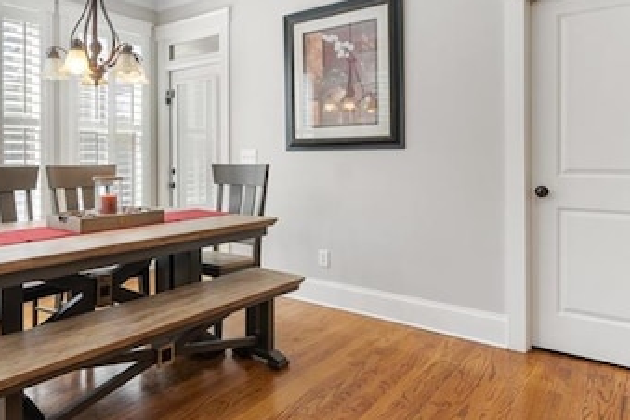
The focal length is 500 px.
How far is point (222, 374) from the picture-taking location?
2656mm

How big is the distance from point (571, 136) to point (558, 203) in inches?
14.8

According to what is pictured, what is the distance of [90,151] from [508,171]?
3.13m

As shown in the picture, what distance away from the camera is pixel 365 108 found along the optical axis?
3582 mm

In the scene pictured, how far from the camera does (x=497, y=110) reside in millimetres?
3146

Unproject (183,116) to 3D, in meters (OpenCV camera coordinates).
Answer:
(-1.26, -0.89, 4.57)

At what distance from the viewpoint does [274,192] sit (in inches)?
161

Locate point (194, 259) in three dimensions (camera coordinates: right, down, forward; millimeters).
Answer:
(-682, 267, 2753)

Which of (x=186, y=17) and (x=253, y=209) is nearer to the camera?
(x=253, y=209)

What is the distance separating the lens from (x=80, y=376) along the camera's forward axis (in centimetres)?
246

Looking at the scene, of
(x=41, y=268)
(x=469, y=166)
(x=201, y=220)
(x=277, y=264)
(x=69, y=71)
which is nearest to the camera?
(x=41, y=268)

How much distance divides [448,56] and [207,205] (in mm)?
2350

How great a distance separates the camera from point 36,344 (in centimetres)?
173

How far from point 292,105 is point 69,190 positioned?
70.2 inches

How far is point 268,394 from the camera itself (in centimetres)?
248

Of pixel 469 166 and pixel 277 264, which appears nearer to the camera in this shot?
pixel 469 166

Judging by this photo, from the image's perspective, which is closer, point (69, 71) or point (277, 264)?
point (69, 71)

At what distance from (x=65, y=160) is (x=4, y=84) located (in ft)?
2.54

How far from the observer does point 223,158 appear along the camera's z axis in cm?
432

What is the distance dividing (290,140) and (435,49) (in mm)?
1234

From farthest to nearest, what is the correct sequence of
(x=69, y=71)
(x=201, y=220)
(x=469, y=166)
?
(x=469, y=166), (x=201, y=220), (x=69, y=71)

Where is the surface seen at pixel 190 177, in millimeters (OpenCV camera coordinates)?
(-1184, -309, 4581)

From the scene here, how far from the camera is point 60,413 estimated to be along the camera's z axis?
6.21 feet
